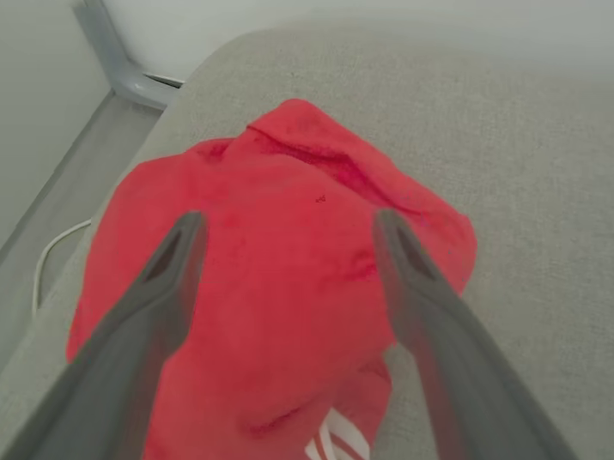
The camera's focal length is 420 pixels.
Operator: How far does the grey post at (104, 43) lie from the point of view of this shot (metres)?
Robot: 0.668
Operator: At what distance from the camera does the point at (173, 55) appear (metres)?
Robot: 0.710
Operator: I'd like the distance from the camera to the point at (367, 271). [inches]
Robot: 7.3
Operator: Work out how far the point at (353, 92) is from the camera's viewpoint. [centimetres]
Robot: 33.0
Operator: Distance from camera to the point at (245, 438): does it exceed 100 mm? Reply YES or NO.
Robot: YES
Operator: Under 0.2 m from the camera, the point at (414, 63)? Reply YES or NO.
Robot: NO
